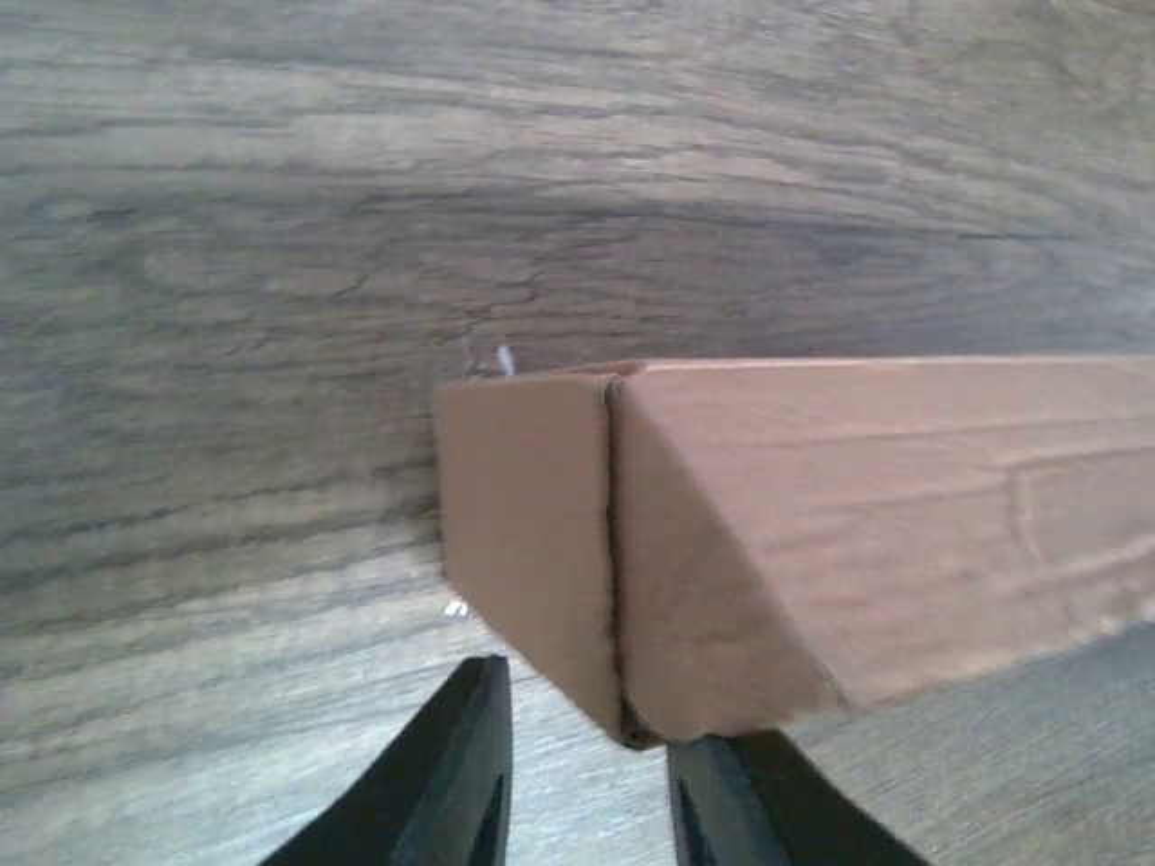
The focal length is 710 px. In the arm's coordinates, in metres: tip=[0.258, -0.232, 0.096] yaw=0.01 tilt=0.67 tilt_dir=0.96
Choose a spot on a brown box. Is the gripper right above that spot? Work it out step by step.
Brown box: pixel (719, 545)
Spot straight below the gripper: (589, 696)
Offset right in the picture ≈ 0.005 m
Offset up in the picture ≈ 0.021 m
Picture right, in the arm's axes = (cos(yaw), sin(yaw)) = (cos(0.01), sin(0.01)) = (1.000, 0.010)
Picture up, in the arm's axes = (-sin(yaw), cos(yaw)) = (-0.010, 1.000)
Move = offset right × picture right + offset up × picture up = 0.005 × (1.000, 0.010) + 0.021 × (-0.010, 1.000) = (0.005, 0.021) m
New position = tip + move = (0.258, -0.232) + (0.005, 0.021) = (0.263, -0.211) m
Length of the move = √(0.005² + 0.021²) = 0.022 m
Lined up (within 0.02 m)? 0.022 ≥ 0.02, so no
